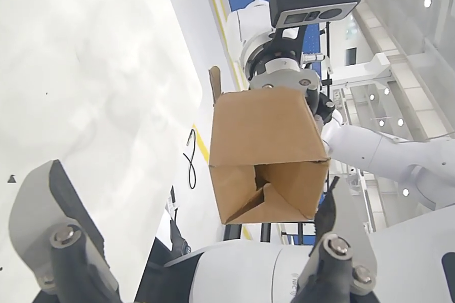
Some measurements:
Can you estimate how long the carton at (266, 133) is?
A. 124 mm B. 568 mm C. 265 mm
A. 124 mm
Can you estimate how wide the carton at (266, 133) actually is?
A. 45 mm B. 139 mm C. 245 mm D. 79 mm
D. 79 mm
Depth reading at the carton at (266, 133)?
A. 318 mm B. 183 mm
B. 183 mm
